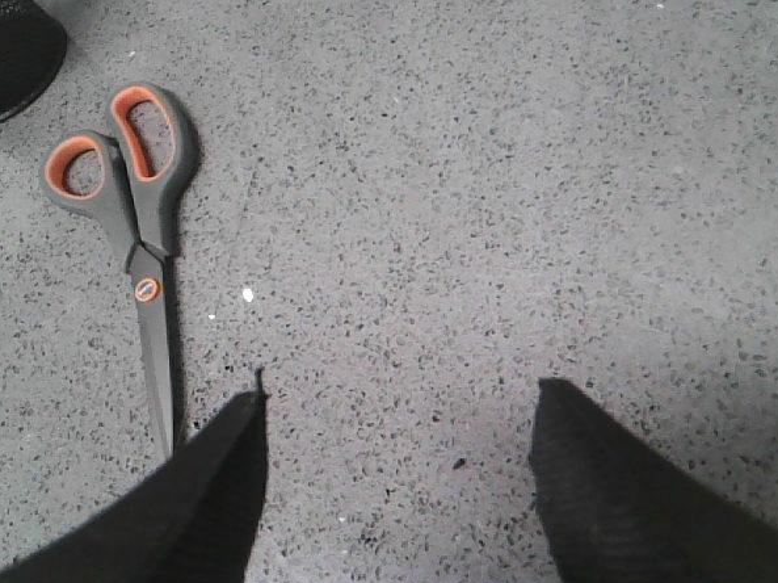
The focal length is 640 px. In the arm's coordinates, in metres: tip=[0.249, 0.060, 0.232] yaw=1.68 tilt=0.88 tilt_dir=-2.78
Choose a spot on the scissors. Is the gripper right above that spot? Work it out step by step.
Scissors: at (133, 200)
Going straight down, the gripper lands at: (506, 504)
Gap right in the image ~ -0.159 m
Gap up in the image ~ 0.143 m
Image right, in the arm's axes = (cos(yaw), sin(yaw)) = (cos(1.68), sin(1.68)) = (-0.109, 0.994)
Image up, in the arm's axes = (-sin(yaw), cos(yaw)) = (-0.994, -0.109)
Move = gap right * image right + gap up * image up = -0.159 * (-0.109, 0.994) + 0.143 * (-0.994, -0.109) = (-0.125, -0.174) m
Target = tip + move = (0.249, 0.060) + (-0.125, -0.174) = (0.124, -0.114) m
Length of the move = sqrt((-0.125)**2 + (-0.174)**2) = 0.214 m
Lined up (within 0.02 m)? 0.214 >= 0.02, so no
